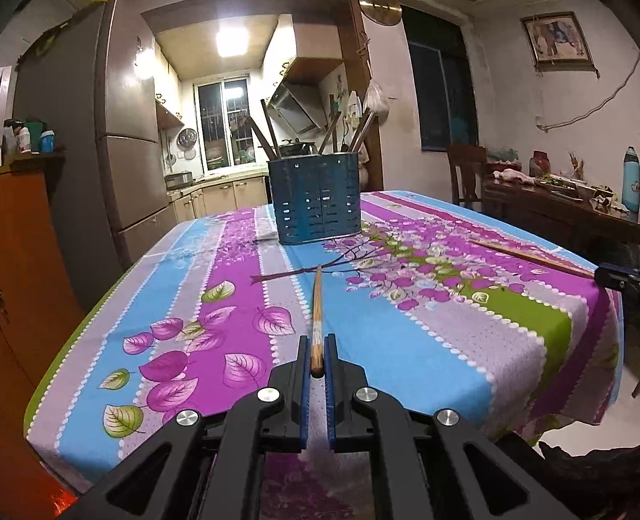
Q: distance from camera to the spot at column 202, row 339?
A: 9 inches
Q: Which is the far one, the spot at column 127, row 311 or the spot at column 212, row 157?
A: the spot at column 212, row 157
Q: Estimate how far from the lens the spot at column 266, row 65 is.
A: 97 inches
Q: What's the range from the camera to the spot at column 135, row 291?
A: 13 inches
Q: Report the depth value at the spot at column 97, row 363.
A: 7 inches
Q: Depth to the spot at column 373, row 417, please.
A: 3 inches
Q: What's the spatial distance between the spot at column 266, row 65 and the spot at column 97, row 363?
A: 131 inches
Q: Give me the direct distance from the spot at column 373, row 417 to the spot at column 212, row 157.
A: 151 inches
